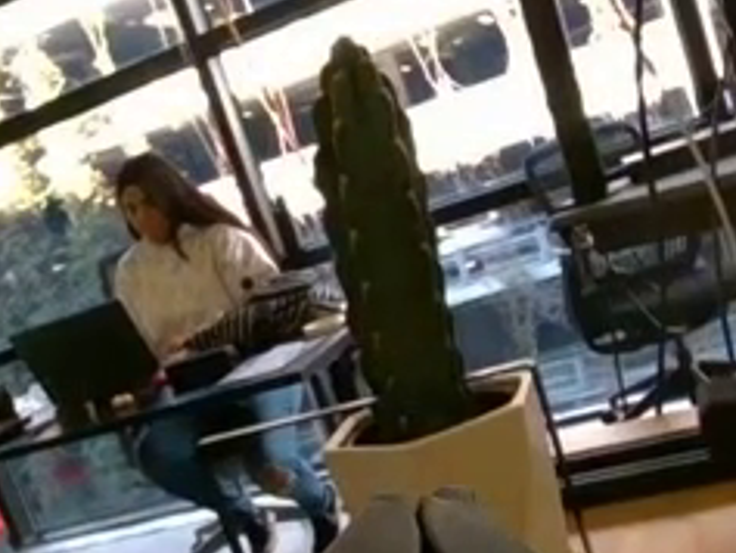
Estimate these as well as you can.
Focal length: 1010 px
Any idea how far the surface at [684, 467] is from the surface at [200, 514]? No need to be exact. 296 centimeters
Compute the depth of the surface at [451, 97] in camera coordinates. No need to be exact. 329 centimeters
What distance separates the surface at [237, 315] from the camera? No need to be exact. 243 centimeters
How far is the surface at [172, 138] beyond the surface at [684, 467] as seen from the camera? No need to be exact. 278 centimeters
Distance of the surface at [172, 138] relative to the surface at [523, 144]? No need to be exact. 120 centimeters
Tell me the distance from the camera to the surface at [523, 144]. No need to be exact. 325 centimeters
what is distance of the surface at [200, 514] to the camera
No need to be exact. 348 centimeters
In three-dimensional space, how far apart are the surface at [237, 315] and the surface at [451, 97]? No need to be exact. 123 centimeters
